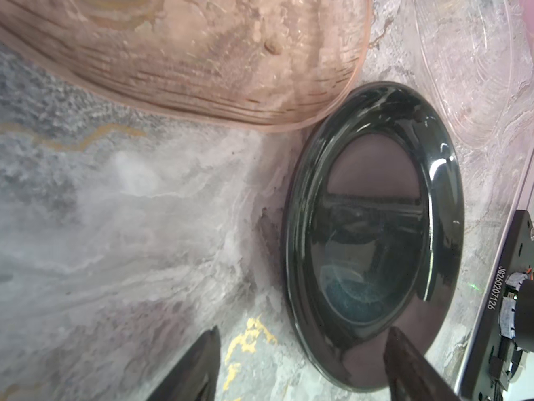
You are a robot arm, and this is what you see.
Would lining up on the black plate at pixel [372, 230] mean heading right?
=> Yes.
how far away is the black plate from the camera in this shot
=> 15.3cm.
